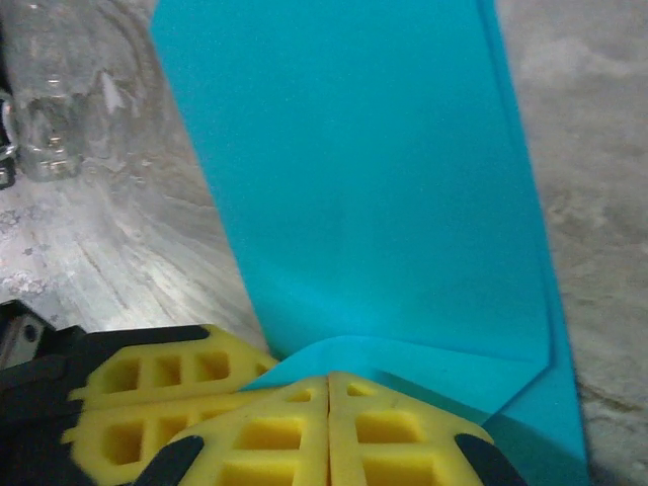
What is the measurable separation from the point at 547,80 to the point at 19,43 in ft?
1.155

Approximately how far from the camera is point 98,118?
203 millimetres

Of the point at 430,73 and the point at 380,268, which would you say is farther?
the point at 380,268

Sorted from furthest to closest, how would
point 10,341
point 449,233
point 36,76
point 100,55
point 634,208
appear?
point 36,76
point 100,55
point 10,341
point 449,233
point 634,208

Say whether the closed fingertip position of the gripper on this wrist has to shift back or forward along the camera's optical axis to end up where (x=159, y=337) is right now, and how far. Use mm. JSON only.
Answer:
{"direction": "forward", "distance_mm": 30}

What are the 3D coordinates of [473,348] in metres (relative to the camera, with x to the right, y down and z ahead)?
(0.029, 0.020, 0.077)

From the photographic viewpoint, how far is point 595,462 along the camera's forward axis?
0.067m

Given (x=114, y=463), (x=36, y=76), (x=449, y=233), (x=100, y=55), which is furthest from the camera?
(x=36, y=76)

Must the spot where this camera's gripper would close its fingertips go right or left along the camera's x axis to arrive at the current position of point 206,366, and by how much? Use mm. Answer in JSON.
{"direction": "left", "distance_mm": 38}

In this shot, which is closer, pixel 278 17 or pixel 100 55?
pixel 278 17

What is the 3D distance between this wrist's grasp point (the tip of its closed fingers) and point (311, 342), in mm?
27

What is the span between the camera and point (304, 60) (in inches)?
3.40

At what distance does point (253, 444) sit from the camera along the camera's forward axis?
7.2 cm

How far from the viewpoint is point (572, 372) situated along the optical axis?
64 millimetres

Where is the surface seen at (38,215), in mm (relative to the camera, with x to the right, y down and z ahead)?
(-356, -35, 486)

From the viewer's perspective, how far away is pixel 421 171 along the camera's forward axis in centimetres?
7.3

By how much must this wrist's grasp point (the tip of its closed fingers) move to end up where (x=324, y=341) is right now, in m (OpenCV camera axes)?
(-0.001, -0.009, 0.015)

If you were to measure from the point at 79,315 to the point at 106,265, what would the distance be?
26.4 cm

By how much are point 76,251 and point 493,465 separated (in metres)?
0.411

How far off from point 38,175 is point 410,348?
443 mm

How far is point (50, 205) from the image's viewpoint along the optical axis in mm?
403

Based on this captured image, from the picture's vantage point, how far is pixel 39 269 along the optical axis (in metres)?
0.637

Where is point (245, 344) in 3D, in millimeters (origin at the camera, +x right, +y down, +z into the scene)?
(-26, 32, 126)

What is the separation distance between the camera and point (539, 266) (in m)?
0.063

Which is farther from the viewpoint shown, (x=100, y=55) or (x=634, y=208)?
(x=100, y=55)

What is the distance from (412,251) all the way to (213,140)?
3.04 inches

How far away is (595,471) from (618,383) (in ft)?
0.062
